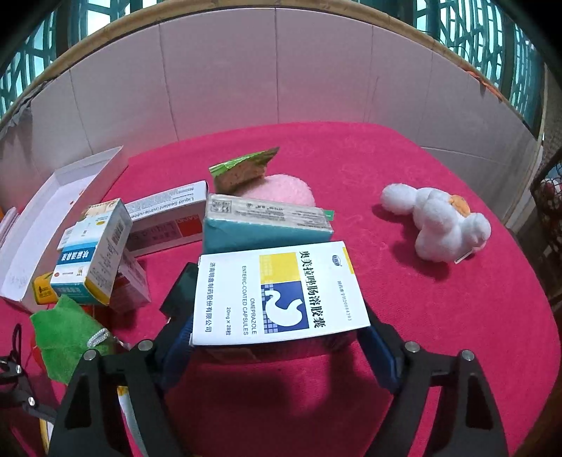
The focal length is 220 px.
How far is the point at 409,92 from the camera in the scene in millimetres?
350

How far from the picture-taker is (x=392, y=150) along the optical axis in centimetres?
30.9

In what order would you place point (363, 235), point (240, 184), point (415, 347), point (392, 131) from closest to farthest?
point (415, 347)
point (240, 184)
point (363, 235)
point (392, 131)

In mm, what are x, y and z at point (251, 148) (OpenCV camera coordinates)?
(-40, -144, 305)

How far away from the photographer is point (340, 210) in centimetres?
20.9

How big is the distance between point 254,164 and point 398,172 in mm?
224

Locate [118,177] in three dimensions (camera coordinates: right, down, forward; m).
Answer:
(-0.274, -0.113, 0.284)

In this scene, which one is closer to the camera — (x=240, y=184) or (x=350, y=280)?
(x=350, y=280)

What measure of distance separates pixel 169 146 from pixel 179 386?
0.389 m

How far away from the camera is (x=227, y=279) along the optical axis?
10.3 cm

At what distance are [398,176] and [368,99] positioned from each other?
0.248m

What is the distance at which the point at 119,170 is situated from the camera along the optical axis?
283 millimetres

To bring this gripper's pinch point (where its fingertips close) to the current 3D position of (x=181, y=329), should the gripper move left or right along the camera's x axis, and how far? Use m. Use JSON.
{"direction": "left", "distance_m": 0.043}

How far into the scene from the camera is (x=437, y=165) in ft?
0.942

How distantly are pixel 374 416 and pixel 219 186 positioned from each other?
188 millimetres

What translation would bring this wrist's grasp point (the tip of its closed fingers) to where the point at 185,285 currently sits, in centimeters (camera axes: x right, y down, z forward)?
(-6.3, -0.8, 0.5)

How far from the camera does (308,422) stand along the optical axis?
0.308ft

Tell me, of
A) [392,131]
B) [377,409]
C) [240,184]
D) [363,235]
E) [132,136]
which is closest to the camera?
[377,409]

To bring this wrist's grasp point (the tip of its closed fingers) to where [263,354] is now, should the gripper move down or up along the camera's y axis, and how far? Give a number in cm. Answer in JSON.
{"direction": "down", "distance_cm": 2.1}

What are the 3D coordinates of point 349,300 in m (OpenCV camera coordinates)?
(0.034, 0.027, 0.095)

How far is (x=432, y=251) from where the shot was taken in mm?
145

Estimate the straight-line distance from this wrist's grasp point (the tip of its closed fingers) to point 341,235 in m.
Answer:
0.092

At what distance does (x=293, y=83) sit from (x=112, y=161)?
34.4 centimetres

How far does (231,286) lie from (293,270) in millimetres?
31

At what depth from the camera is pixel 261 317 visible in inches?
3.60

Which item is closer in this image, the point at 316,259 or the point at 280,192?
the point at 316,259

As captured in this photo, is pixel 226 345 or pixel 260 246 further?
pixel 260 246
